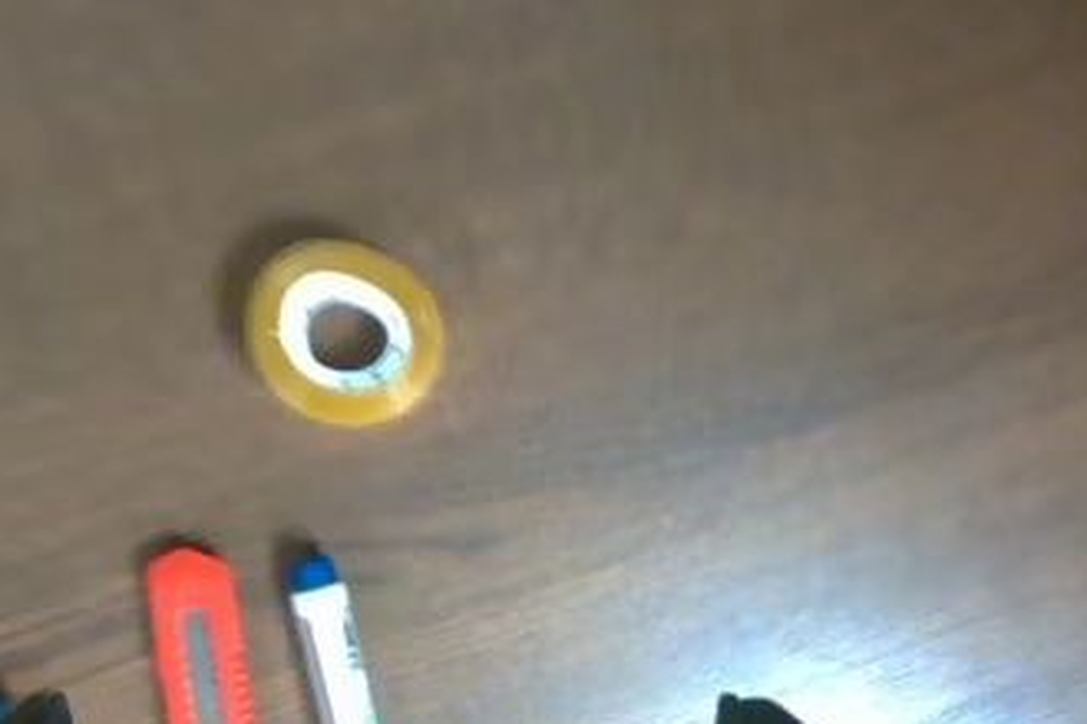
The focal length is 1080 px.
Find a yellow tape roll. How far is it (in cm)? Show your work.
Position in the image: (322, 276)
Edge pixels: (246, 333), (444, 333)
Apparent span = 444 - 246 = 198 px
Physical span ≈ 5.9 cm
Distance = focal length * physical span / apparent span = 1080 * 5.9 / 198 = 32.2 cm
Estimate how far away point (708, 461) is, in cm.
34.5
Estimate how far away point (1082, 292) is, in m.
0.361
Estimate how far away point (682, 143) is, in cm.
35.2
